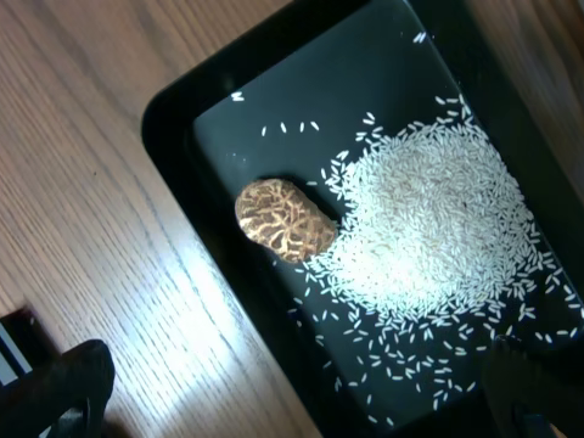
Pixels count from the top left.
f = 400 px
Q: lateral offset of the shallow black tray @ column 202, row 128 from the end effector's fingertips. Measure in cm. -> 6.2 cm left
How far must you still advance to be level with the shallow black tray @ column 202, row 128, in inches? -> about 7.4 in
